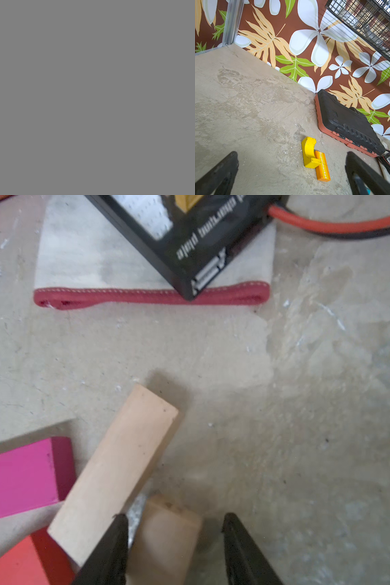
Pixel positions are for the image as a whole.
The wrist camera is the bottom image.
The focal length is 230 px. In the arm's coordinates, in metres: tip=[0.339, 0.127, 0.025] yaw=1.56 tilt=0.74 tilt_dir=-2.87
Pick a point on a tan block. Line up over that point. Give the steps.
Tan block: at (162, 544)
Where the gripper would land: (171, 528)
Offset right in the picture ≈ -0.002 m
Offset up in the picture ≈ -0.005 m
Picture right, in the arm's axes = (cos(yaw), sin(yaw)) = (cos(1.56), sin(1.56)) = (0.011, 1.000)
Picture up, in the arm's axes = (-sin(yaw), cos(yaw)) = (-1.000, 0.011)
Move = offset right × picture right + offset up × picture up = -0.002 × (0.011, 1.000) + (-0.005) × (-1.000, 0.011) = (0.005, -0.002) m
Target = tip + move = (0.339, 0.127) + (0.005, -0.002) = (0.344, 0.125) m
Distance to move = √(0.005² + (-0.002)²) = 0.005 m
Already lined up (within 0.02 m)? 0.005 < 0.02, so yes
